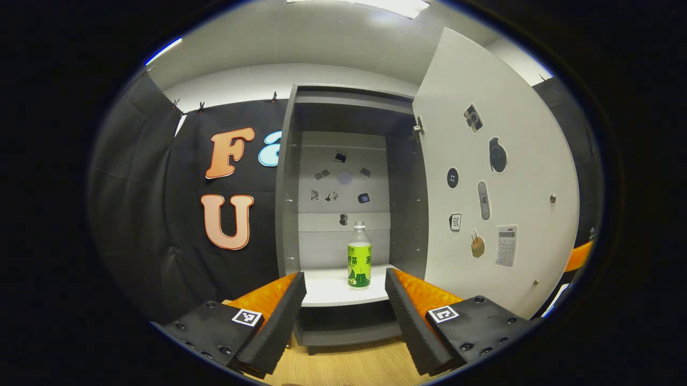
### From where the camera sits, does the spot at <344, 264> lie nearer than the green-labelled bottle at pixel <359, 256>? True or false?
False.

